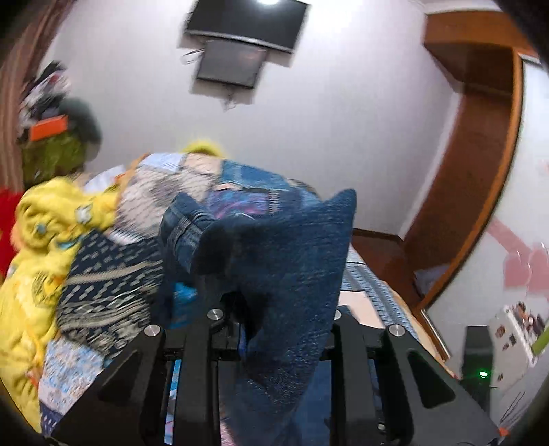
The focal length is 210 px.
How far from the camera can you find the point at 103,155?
1135 millimetres

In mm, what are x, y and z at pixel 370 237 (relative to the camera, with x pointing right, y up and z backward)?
(989, -174, -2031)

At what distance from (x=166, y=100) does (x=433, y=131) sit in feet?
7.70

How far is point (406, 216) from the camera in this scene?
80.58 inches

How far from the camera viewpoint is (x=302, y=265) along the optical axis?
0.230ft

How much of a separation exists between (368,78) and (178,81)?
1.36m

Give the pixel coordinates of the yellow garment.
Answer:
(41, 247)

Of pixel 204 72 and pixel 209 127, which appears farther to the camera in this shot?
pixel 209 127

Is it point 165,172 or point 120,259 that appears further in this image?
point 165,172

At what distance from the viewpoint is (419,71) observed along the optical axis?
3.882 ft

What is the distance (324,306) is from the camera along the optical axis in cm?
6.6

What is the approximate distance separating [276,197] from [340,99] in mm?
1142

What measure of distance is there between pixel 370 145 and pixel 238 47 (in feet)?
4.06

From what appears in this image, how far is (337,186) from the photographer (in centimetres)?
169.1

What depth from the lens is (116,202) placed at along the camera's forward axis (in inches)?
16.39

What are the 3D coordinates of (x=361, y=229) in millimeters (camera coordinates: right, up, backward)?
(871, -89, -1996)

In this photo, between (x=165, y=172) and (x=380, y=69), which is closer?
(x=165, y=172)

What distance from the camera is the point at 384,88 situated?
1270 mm
